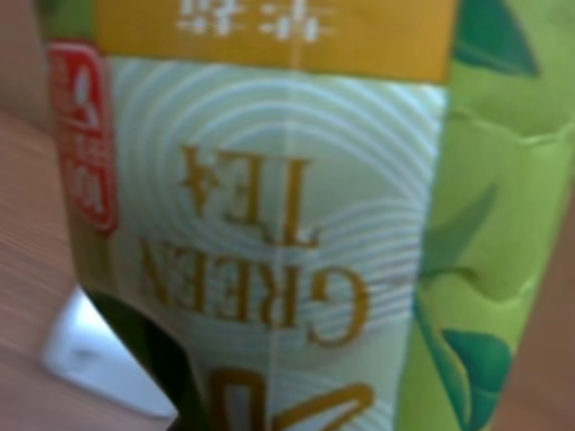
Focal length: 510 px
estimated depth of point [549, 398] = 49.6 cm.
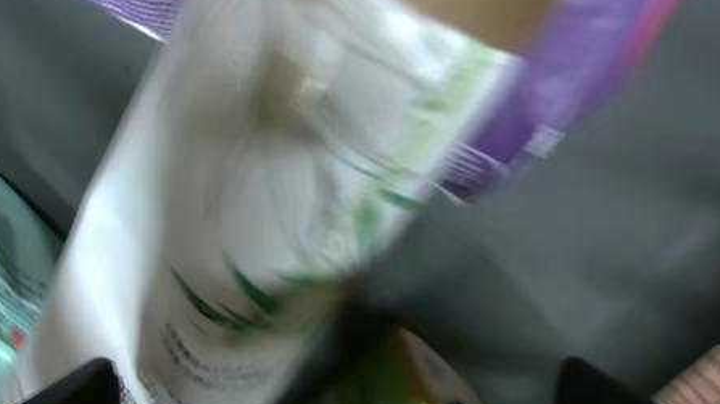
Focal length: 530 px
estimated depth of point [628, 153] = 15.2 cm.
